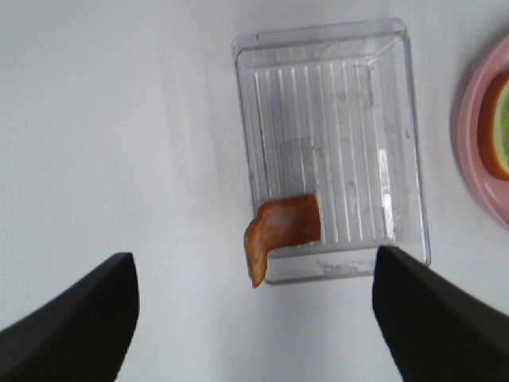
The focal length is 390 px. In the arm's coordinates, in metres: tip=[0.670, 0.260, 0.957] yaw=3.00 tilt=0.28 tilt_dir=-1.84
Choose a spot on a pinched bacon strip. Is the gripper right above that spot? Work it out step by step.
Pinched bacon strip: at (285, 222)
Where the gripper would land: (238, 187)
Offset right in the image ≈ 0.041 m
Offset up in the image ≈ -0.030 m
Image right, in the arm's axes = (cos(yaw), sin(yaw)) = (cos(3.00), sin(3.00)) = (-0.990, 0.141)
Image up, in the arm's axes = (-sin(yaw), cos(yaw)) = (-0.141, -0.990)
Move = offset right × image right + offset up × image up = 0.041 × (-0.990, 0.141) + (-0.030) × (-0.141, -0.990) = (-0.036, 0.035) m
Target = tip + move = (0.670, 0.260) + (-0.036, 0.035) = (0.634, 0.295) m
Length of the move = √((-0.036)² + 0.035²) = 0.050 m
Lined up (within 0.02 m)? 0.050 ≥ 0.02, so no
